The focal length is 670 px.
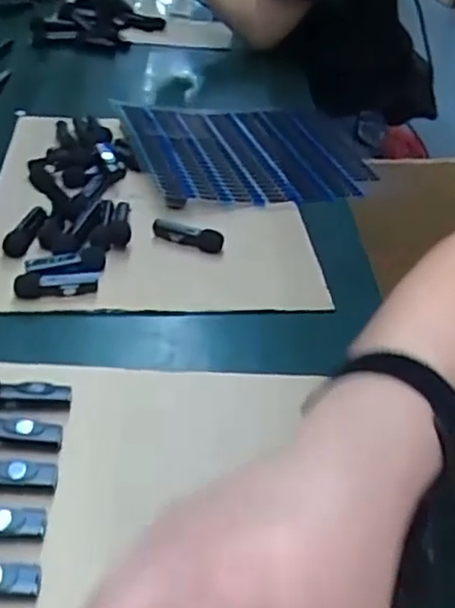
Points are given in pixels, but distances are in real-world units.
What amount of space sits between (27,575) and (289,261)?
1.071 feet

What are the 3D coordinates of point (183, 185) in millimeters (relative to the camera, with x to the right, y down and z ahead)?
(-43, -116, 644)

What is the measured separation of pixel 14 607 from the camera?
33.8 cm

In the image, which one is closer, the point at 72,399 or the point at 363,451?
the point at 363,451

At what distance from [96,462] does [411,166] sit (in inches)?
25.14

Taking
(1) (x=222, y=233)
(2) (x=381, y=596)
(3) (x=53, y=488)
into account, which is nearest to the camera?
(2) (x=381, y=596)

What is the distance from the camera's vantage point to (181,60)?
3.258 ft

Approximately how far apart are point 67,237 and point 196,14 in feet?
2.283

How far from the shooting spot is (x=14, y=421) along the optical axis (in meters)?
0.404

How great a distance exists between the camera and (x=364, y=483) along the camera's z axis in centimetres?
29.2

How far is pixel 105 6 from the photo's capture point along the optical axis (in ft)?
3.342

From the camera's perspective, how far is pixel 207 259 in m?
0.576

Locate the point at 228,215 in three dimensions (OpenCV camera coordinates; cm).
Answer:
(0.1, -8.3, 62.2)

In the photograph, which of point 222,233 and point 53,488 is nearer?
point 53,488

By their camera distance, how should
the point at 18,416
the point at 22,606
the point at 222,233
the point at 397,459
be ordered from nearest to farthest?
the point at 397,459 → the point at 22,606 → the point at 18,416 → the point at 222,233

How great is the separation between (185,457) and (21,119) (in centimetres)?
51.4

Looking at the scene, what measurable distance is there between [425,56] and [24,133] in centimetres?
75.3

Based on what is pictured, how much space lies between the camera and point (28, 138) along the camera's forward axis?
748 mm

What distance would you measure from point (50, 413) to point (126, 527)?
9.3 cm

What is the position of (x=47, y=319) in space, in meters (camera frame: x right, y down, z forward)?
(-0.136, 0.011, 0.499)

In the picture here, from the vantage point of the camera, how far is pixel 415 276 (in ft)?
1.234

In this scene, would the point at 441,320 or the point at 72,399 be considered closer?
the point at 441,320

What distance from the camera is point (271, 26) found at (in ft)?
2.970
